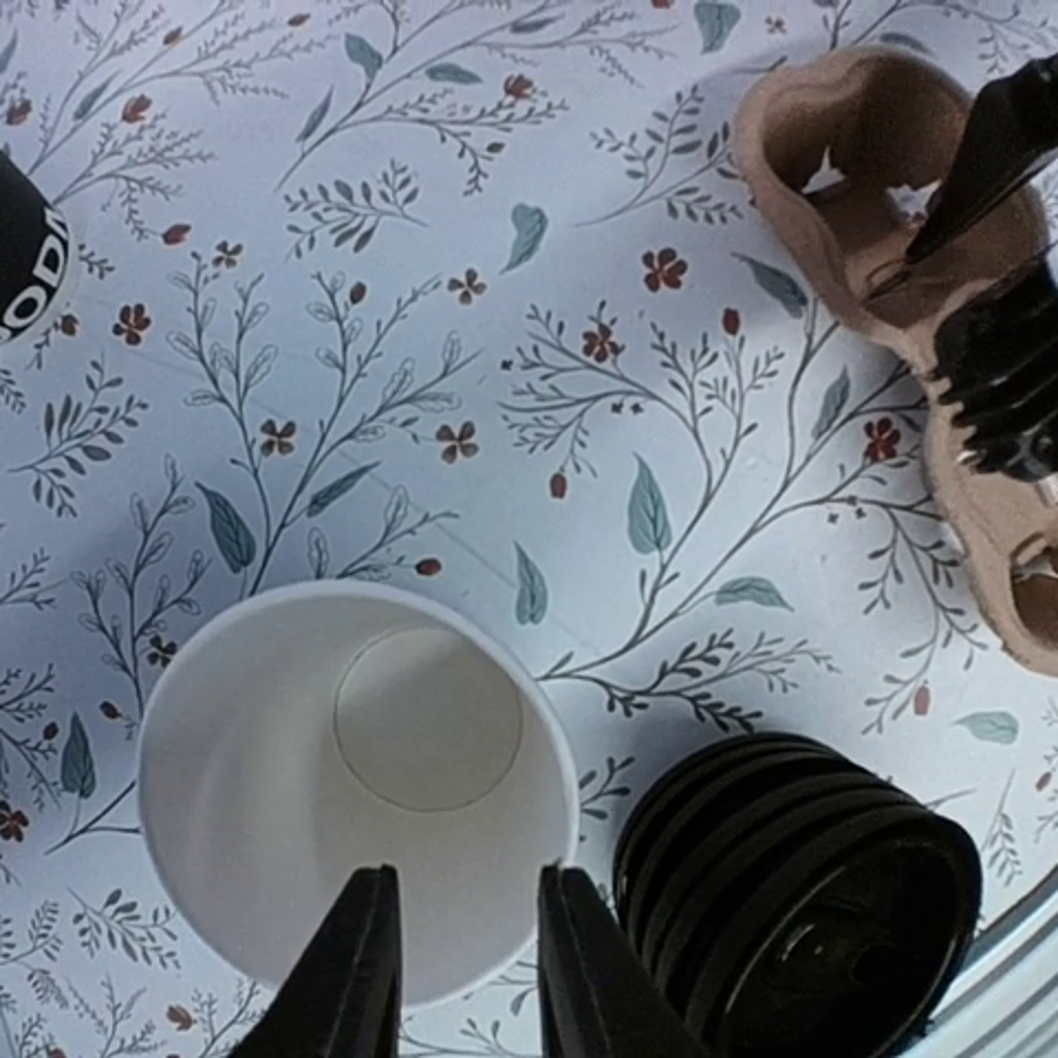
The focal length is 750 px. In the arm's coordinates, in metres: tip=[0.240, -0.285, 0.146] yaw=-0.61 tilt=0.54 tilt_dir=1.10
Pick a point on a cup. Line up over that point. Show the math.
Cup: at (338, 728)
Spot straight below the gripper: (508, 722)
Offset right in the picture: about -0.055 m
Offset up in the picture: about -0.003 m
Picture right, in the arm's axes = (cos(yaw), sin(yaw)) = (cos(-0.61), sin(-0.61)) = (0.820, -0.573)
Picture up, in the arm's axes = (-sin(yaw), cos(yaw)) = (0.573, 0.820)
Move = offset right * picture right + offset up * picture up = -0.055 * (0.820, -0.573) + (-0.003) * (0.573, 0.820) = (-0.047, 0.029) m
Goal = tip + move = (0.240, -0.285) + (-0.047, 0.029) = (0.193, -0.256) m
Length of the move = sqrt((-0.047)^2 + 0.029^2) = 0.055 m
Already lined up (within 0.02 m)? 0.055 >= 0.02, so no
